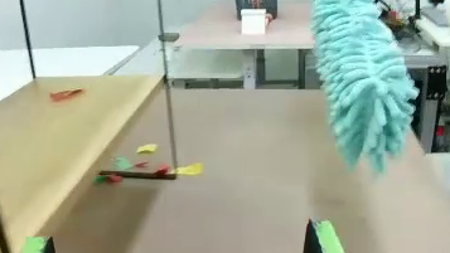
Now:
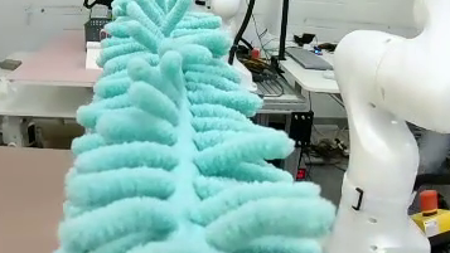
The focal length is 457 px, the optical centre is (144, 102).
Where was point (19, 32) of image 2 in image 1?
[171, 7]
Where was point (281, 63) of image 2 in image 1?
[417, 22]
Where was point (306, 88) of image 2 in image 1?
[440, 45]
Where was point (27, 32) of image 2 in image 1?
[178, 7]
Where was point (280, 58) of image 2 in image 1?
[416, 18]
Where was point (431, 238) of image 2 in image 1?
out of view
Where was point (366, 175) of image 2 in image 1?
out of view
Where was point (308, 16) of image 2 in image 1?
out of view
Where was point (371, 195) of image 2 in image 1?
out of view
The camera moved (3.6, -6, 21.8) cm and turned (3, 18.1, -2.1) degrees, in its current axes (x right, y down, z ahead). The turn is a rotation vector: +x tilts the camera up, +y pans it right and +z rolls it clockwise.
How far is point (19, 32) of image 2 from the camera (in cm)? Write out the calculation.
Match in image 1: (171, 7)
Lens distortion: small
Without the rotation = (171, 7) rotated by (-3, -18.1, 2.1) degrees = (28, 28)
Disparity in x = 28 − 19 = 9 px, too small to triangulate
Estimated depth ≈ 320.7 cm
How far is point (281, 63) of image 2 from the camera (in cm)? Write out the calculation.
Match in image 1: (417, 22)
Lens distortion: too large to triangulate
Estimated depth ≈ 196.2 cm
